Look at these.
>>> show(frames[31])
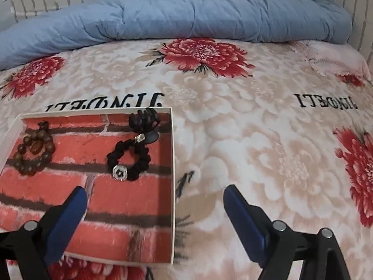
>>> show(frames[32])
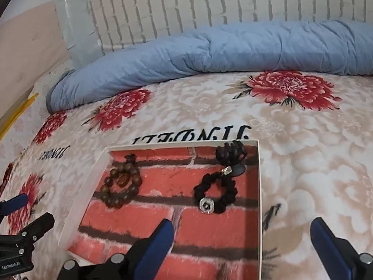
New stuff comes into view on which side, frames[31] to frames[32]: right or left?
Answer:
Left
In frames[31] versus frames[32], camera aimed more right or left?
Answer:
Right
